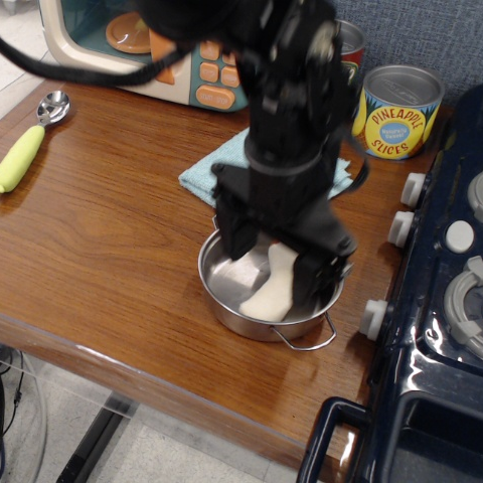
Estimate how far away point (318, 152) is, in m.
0.31
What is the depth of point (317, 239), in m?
0.33
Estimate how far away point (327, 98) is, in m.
0.30
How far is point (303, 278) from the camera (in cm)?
35.6
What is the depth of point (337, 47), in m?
0.26
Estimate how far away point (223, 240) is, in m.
0.40
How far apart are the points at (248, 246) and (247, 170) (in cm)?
6.4
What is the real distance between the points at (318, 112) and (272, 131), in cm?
2.8
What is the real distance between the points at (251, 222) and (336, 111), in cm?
10.4
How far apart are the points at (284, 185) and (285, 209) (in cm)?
1.8
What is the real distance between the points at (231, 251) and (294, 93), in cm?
13.7
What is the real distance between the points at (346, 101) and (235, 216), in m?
0.11
